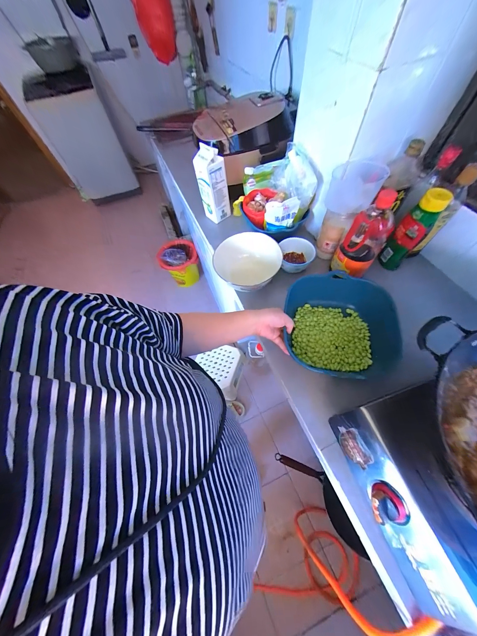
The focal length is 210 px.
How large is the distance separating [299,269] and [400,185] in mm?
323

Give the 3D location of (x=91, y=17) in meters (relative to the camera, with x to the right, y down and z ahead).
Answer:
(-0.890, -1.827, 1.292)

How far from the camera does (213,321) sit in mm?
443

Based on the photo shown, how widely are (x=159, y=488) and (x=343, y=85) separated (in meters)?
0.737

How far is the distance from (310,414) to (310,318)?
238mm

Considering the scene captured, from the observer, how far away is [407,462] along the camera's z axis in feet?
1.346

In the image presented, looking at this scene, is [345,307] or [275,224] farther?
[275,224]

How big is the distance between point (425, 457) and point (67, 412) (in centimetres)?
56.2

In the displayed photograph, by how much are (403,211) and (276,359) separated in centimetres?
57.4

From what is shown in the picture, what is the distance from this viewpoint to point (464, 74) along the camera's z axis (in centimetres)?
45.6

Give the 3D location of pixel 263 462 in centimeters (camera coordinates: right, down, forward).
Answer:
(12.5, 71.9, 105.6)

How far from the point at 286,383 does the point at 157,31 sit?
1.634 meters

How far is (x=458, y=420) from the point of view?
1.068 feet

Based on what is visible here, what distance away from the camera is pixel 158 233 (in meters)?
1.855

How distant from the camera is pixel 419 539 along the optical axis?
33.2 centimetres

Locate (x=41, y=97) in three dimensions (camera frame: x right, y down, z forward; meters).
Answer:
(-1.279, -1.430, 1.381)

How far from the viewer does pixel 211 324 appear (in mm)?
442

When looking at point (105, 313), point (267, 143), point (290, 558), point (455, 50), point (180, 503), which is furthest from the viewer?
point (290, 558)

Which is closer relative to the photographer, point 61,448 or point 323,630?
point 61,448

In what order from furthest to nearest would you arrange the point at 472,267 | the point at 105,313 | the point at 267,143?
1. the point at 267,143
2. the point at 472,267
3. the point at 105,313

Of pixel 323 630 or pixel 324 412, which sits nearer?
pixel 324 412

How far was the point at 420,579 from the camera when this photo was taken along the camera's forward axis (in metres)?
0.325

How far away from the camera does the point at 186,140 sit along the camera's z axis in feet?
3.391
